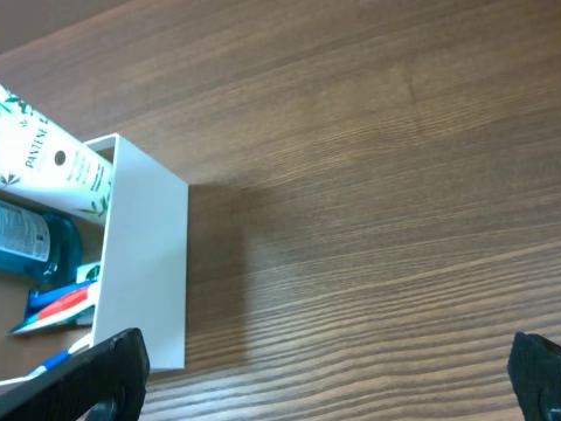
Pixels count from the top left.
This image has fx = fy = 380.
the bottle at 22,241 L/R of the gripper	left
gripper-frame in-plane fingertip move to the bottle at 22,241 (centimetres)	28.8 to the left; 9.7 down
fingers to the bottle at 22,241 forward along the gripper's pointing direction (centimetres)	22.4
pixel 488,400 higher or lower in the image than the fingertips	lower
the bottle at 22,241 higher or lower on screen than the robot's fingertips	higher
